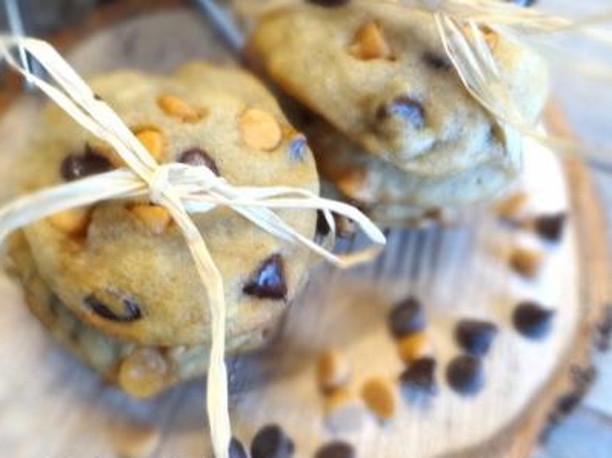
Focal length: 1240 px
how long is the chocolate chip @ column 108, row 314 1.2 centimetres
What's the distance from my viewpoint to the chocolate chip @ column 108, row 314? 25.0 centimetres
Give me the width of the butterscotch chip @ column 143, row 372, please. 1.1 centimetres
Is the cookie @ column 143, row 238's width bigger than 3 centimetres? Return a boolean. True
Could you work out the distance between the chocolate chip @ column 108, row 314 and the cookie @ column 143, row 238? 1.7 centimetres
